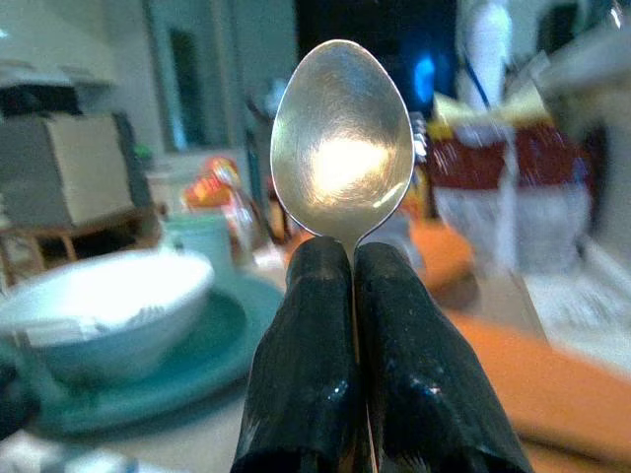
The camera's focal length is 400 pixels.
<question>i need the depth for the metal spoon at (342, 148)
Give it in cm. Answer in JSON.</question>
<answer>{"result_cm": 12.2}</answer>
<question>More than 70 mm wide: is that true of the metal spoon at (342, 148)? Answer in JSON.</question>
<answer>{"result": false}</answer>
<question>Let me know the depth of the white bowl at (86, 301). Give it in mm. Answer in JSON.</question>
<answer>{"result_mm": 339}</answer>
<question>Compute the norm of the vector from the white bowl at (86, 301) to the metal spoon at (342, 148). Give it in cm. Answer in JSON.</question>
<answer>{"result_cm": 31.0}</answer>
